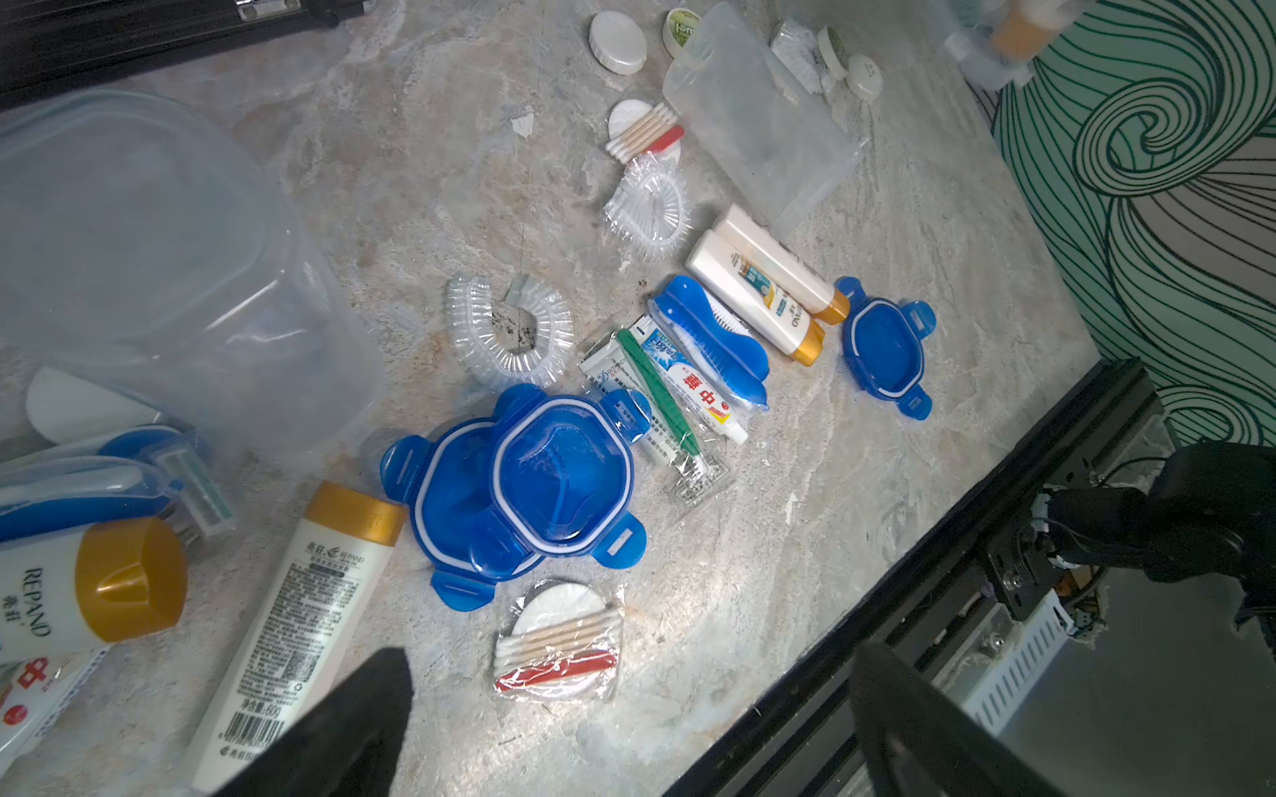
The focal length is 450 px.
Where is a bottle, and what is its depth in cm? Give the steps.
Location: (304, 621)
Edge pixels: (250, 623), (338, 667)
Apparent size = sqrt((338 - 250)^2 + (667 - 623)^2) = 98 px
Actual size: about 4.1 cm
Distance = focal length * actual size / apparent size = 450 * 4.1 / 98 = 18.8 cm
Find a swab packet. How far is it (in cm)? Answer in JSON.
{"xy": [559, 643], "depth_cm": 25.4}
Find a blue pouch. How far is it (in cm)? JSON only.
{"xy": [714, 343], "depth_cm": 32.2}
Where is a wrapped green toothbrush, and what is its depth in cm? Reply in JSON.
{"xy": [653, 386], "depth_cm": 29.5}
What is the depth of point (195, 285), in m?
0.11
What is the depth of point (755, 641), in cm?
30.1
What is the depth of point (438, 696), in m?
0.23
